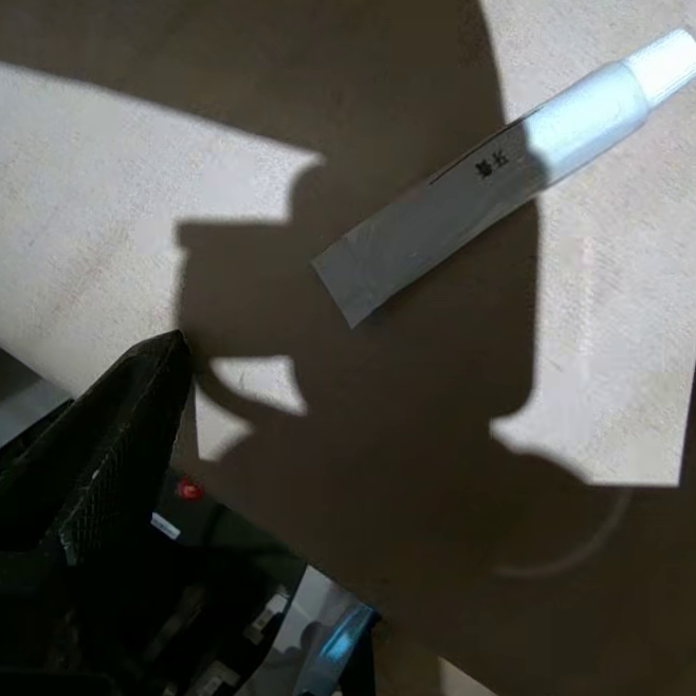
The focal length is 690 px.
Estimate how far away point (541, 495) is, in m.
0.14
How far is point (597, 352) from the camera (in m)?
0.13
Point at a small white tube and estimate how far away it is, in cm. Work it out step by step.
Pixel: (507, 170)
Edges: (330, 294), (695, 40)
Apparent size = sqrt((695 - 330)^2 + (294 - 40)^2) = 445 px
Physical size ≈ 7.7 cm
Distance from the camera = focal length * physical size / apparent size = 690 * 7.7 / 445 = 11.9 cm
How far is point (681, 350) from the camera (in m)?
0.13
